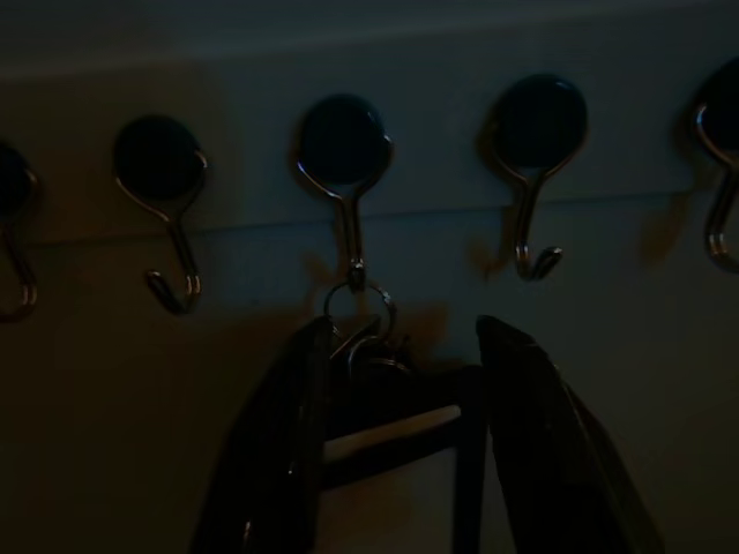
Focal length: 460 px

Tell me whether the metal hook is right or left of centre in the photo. Right
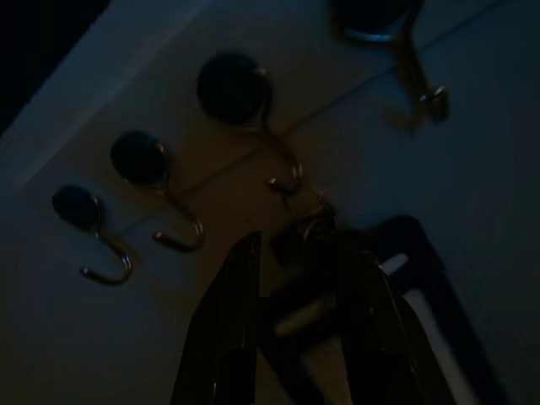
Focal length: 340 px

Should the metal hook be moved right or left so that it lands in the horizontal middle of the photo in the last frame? Right
